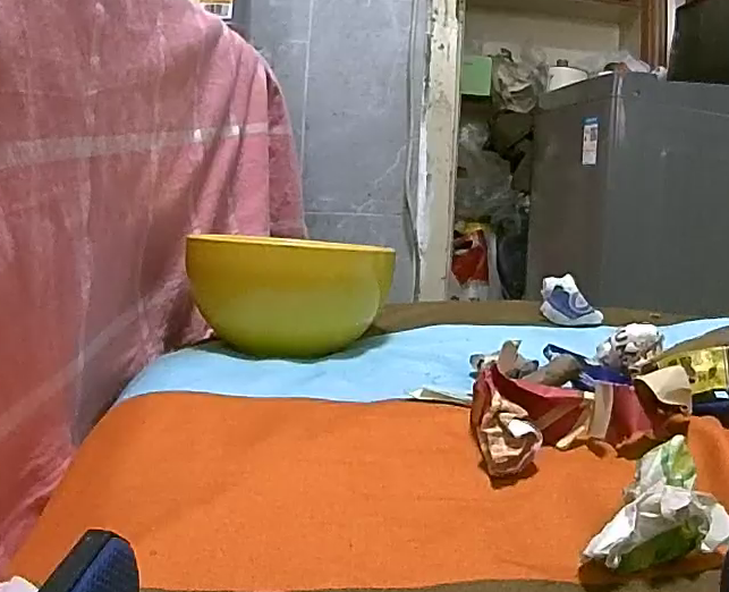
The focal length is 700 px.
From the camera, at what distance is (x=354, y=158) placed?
905 mm

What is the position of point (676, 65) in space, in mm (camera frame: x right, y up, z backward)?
(824, 634, -1667)

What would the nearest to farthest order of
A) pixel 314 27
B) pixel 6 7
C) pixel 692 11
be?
pixel 6 7
pixel 314 27
pixel 692 11

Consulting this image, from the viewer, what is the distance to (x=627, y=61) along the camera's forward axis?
2.083 m

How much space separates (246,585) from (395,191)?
30.12 inches

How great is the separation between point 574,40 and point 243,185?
1.824 metres

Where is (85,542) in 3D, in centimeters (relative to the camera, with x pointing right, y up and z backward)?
(-4.8, -4.1, -10.7)

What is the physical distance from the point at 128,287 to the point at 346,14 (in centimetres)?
61.8

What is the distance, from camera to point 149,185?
408mm

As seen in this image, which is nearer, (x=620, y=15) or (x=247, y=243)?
(x=247, y=243)

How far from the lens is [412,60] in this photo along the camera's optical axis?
88.8 centimetres

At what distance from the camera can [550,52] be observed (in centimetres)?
210.5

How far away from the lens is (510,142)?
1763 millimetres

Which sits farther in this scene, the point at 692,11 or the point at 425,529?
the point at 692,11

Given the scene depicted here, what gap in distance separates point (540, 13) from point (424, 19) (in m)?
1.412

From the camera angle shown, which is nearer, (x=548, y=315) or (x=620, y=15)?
(x=548, y=315)

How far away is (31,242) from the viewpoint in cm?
26.1

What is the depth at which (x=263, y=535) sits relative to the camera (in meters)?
0.211

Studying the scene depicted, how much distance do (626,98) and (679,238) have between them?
0.300 metres

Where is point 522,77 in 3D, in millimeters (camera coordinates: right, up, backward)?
(466, 665, -1997)

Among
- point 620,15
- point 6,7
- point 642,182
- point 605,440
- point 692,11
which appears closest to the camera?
point 6,7

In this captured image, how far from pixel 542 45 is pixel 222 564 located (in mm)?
2192

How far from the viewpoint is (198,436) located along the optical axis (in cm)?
27.8
